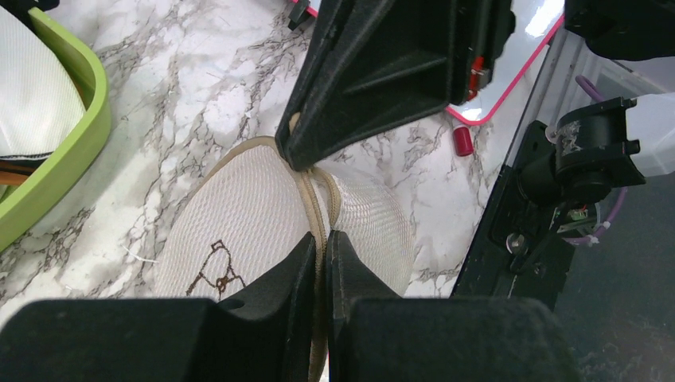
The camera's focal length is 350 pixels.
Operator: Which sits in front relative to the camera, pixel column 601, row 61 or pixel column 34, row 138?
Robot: Pixel column 34, row 138
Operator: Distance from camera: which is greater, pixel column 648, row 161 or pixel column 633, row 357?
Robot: Pixel column 633, row 357
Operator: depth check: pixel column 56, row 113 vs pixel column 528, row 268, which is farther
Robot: Pixel column 528, row 268
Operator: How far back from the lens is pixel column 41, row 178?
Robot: ~0.271m
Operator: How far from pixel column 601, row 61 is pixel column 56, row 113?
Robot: ~0.748m
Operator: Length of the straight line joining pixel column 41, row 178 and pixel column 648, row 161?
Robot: ~0.513m
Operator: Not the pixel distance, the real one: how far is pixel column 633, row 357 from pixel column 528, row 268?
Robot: ~0.169m
